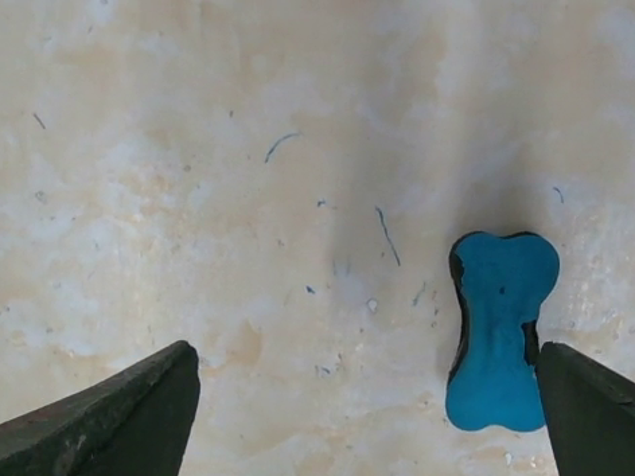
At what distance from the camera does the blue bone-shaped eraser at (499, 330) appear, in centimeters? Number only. 20
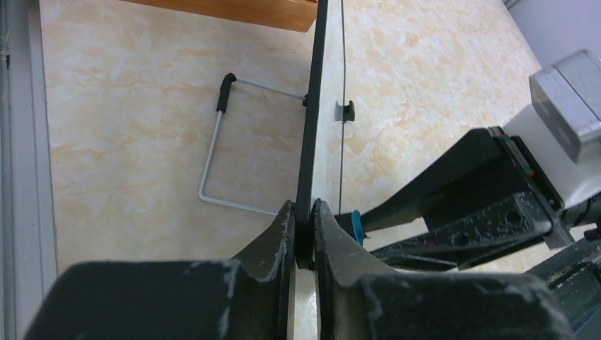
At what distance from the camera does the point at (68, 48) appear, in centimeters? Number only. 29
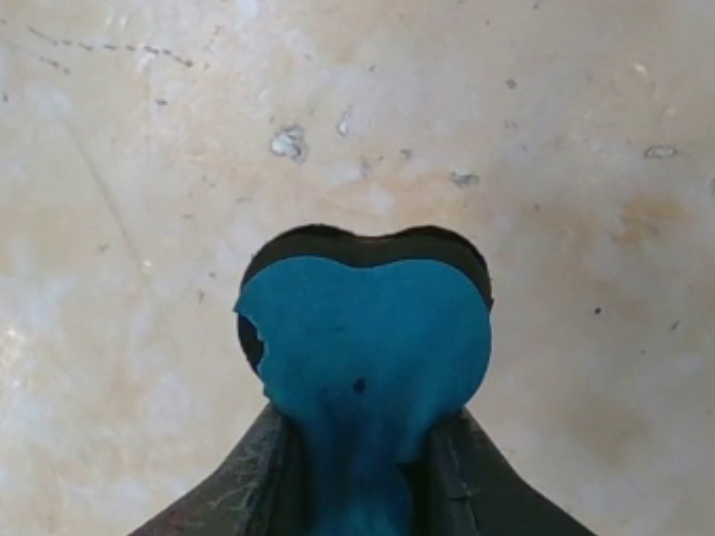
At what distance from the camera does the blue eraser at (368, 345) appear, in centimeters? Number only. 13
